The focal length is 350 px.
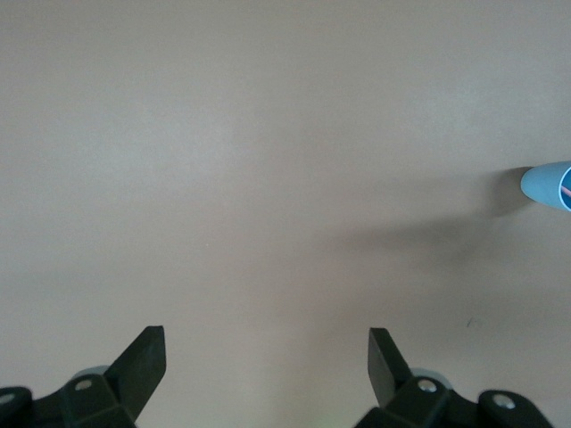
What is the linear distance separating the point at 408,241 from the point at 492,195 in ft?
0.532

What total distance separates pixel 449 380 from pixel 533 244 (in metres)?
0.293

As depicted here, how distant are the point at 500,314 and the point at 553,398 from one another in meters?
0.204

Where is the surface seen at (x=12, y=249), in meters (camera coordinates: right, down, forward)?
(-0.494, 0.056, 0.615)

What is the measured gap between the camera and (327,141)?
22.81 inches

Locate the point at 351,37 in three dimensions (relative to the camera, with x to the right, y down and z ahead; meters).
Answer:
(0.102, -0.290, 0.551)

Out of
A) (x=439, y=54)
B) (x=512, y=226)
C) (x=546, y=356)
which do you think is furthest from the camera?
(x=546, y=356)

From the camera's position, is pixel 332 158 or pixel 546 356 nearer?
pixel 332 158

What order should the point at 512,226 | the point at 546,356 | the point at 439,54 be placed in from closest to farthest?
the point at 439,54 < the point at 512,226 < the point at 546,356

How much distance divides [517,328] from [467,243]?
193 millimetres

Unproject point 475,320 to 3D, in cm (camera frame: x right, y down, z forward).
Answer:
(34.2, 18.8, 62.9)

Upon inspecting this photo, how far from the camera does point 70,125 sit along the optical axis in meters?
0.578

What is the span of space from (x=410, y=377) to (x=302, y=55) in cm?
54.4

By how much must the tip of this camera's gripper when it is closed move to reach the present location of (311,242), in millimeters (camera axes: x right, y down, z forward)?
(52, -18, 444)

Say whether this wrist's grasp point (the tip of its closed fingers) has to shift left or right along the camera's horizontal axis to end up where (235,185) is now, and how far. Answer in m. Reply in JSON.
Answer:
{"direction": "left", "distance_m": 0.079}

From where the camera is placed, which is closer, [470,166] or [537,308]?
[470,166]

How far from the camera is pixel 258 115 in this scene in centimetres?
57.4

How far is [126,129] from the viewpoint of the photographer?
579 millimetres

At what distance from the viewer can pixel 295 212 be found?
0.600 m

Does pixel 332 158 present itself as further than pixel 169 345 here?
No

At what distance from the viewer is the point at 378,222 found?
601 millimetres

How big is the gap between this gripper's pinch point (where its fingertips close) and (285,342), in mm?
505

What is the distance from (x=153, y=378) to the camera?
13.9 centimetres

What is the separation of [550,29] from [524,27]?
4.1 cm

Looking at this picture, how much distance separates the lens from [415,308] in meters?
0.627

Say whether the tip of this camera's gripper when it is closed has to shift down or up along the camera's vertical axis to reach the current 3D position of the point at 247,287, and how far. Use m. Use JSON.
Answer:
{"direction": "down", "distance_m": 0.063}

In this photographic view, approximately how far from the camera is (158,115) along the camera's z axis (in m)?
0.575
